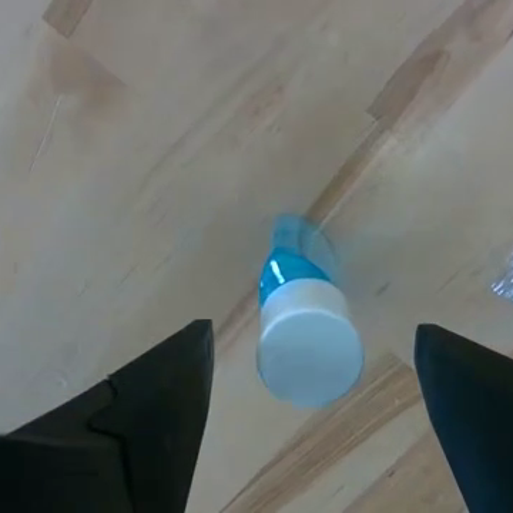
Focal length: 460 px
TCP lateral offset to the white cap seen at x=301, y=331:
left: 0.4 centimeters
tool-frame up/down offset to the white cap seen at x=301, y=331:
up: 1.0 centimeters
